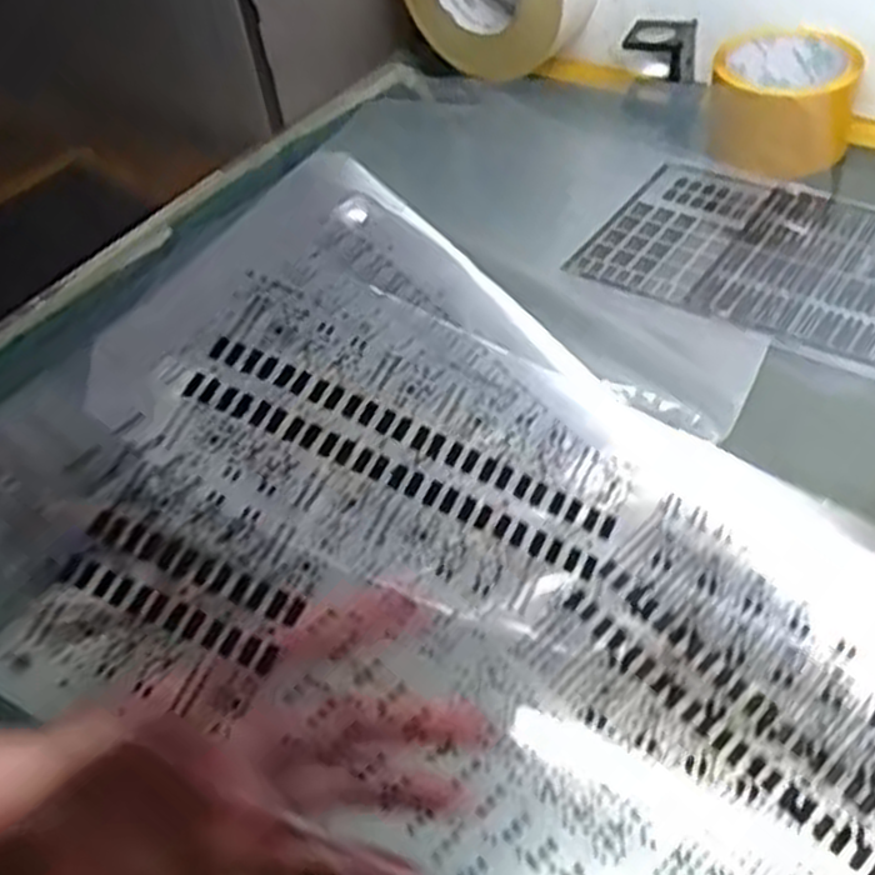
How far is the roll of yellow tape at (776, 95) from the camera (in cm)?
64.4
